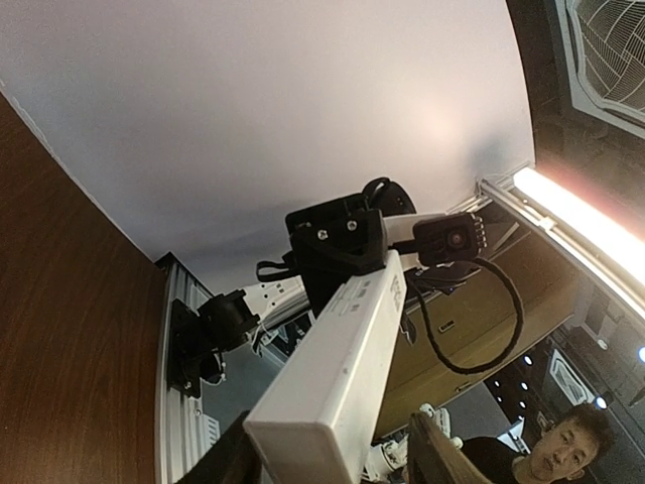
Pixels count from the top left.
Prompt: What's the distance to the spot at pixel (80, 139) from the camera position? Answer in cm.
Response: 47.3 cm

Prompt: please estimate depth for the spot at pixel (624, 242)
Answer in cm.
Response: 46.9 cm

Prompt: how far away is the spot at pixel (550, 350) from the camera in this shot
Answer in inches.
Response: 146.2 in

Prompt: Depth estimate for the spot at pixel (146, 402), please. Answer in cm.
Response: 39.1 cm

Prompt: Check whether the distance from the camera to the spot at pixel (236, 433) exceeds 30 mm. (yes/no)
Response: yes

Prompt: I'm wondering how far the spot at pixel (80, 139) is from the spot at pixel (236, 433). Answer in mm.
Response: 634 mm

